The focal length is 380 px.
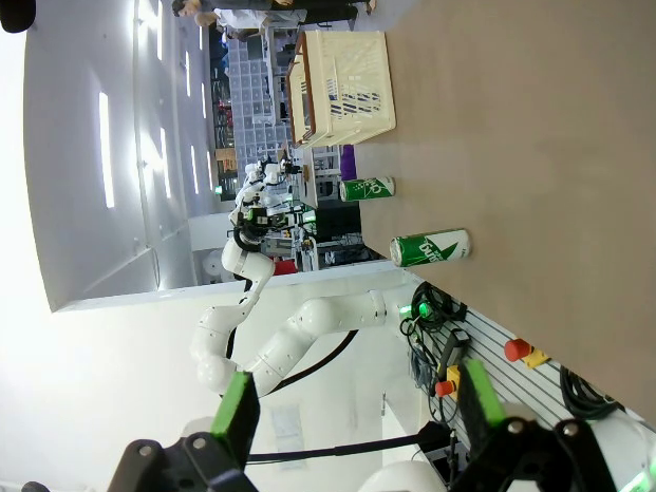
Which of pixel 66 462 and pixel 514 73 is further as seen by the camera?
pixel 66 462

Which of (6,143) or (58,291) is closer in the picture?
(6,143)

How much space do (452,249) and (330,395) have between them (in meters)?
1.864

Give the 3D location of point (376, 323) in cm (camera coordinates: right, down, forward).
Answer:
(14.5, 23.2, 111.9)

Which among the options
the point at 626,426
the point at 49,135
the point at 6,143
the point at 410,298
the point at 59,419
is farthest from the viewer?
the point at 49,135

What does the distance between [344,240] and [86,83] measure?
310.0 centimetres

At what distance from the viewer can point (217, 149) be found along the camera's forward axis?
21.378ft

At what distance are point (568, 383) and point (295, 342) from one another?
28.13 inches

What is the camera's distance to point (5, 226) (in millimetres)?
1723

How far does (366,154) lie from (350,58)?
0.364m

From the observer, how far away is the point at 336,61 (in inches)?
32.23

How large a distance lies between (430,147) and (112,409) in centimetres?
230.1

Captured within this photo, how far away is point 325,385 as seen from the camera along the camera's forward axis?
2.215m

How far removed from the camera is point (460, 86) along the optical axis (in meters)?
0.580

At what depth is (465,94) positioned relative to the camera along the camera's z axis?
567 millimetres

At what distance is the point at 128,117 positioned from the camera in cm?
347.2

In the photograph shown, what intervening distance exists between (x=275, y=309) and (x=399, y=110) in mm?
1420

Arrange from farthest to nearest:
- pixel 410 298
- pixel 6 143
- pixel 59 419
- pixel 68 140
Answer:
pixel 68 140
pixel 59 419
pixel 6 143
pixel 410 298

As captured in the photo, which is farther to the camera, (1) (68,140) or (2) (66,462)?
(1) (68,140)

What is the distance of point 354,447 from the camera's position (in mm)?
752

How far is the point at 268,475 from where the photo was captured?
2.110m

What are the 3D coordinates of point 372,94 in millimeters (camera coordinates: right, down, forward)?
(104, -358, 851)

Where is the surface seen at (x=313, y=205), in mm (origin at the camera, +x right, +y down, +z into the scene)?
(-139, -382, 3569)
